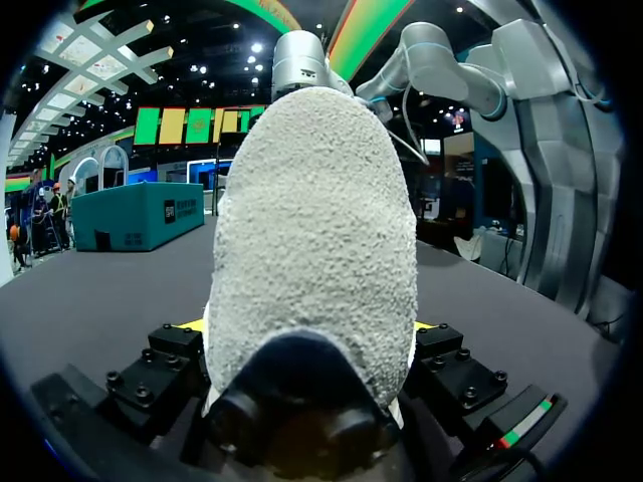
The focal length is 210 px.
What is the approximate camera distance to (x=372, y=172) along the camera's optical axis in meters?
0.061

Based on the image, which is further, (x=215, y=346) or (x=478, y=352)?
(x=478, y=352)

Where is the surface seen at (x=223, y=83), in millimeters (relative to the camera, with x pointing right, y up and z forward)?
(-2322, 3994, 3961)

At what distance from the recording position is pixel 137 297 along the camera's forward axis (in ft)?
0.557

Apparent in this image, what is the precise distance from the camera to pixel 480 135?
428 mm

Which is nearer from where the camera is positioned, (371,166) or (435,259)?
(371,166)

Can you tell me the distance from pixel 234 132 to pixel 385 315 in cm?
261.2

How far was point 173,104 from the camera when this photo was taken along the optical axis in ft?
12.344

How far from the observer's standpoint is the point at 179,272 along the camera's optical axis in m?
0.254

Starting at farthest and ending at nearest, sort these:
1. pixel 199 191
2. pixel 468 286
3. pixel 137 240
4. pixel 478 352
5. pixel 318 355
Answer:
pixel 199 191, pixel 137 240, pixel 468 286, pixel 478 352, pixel 318 355

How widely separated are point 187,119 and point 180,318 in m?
5.809

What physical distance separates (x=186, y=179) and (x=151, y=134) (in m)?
1.793

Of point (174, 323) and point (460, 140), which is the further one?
point (460, 140)

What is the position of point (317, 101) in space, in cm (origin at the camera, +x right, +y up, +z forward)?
(0.1, 4.8, 6.2)

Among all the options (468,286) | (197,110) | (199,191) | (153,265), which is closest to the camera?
(468,286)

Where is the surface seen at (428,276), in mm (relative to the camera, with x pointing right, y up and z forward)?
(159, -51, 264)

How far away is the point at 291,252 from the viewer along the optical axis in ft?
0.175

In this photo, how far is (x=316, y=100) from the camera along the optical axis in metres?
0.063

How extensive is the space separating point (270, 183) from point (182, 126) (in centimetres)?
592.7

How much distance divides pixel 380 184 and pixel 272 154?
3.4 centimetres

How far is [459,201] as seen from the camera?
3.253 meters

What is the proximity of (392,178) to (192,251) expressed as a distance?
1.287 ft

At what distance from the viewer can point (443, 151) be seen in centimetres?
353.4
